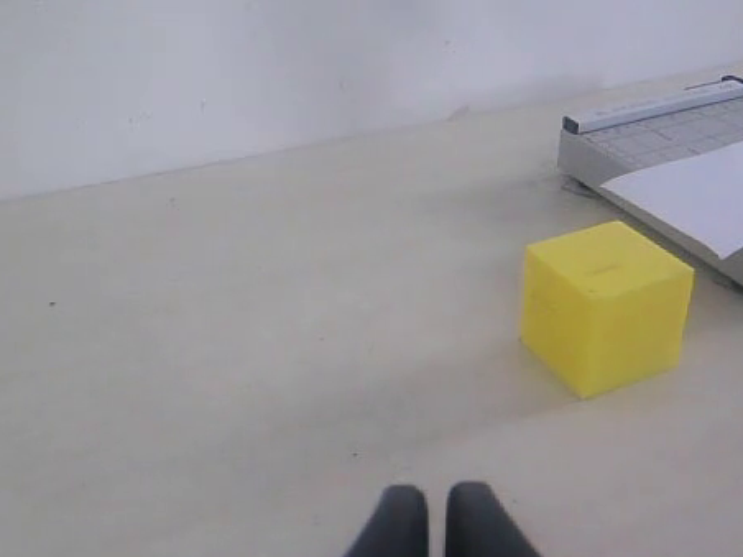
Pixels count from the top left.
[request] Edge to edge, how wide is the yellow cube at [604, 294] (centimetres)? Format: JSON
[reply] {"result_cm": 9.0}
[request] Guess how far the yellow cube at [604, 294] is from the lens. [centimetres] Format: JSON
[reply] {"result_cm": 36.9}
